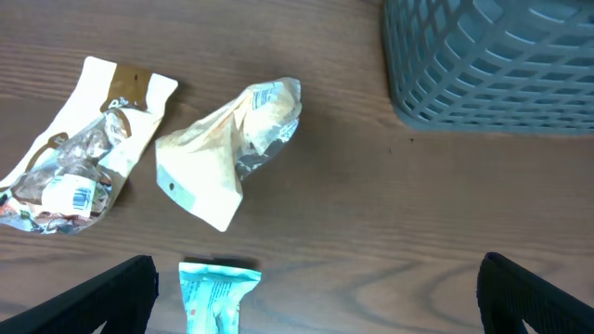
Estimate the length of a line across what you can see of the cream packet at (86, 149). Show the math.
Actual size: about 21.0 cm
Endpoints: (30, 230), (142, 70)
Size in pixels = sqrt((142 - 30)^2 + (230 - 70)^2) = 195 px
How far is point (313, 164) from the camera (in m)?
0.386
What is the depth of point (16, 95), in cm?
36.7
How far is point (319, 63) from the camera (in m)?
0.436
